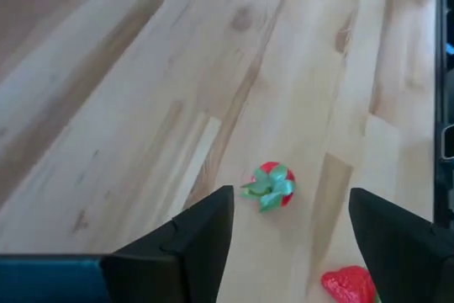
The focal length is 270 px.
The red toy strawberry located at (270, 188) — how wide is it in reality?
31 mm
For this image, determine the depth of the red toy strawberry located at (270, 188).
184 mm
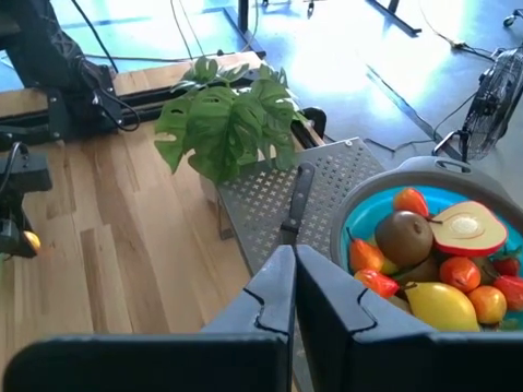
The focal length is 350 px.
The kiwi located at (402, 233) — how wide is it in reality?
49 mm
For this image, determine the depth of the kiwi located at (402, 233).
311 mm
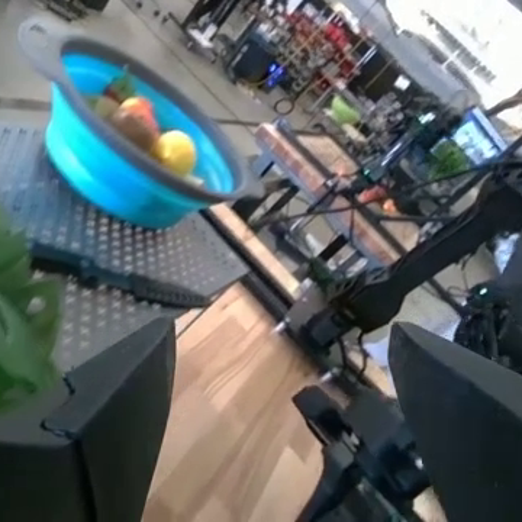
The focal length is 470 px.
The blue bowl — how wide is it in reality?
164 mm
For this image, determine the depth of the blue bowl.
356 mm
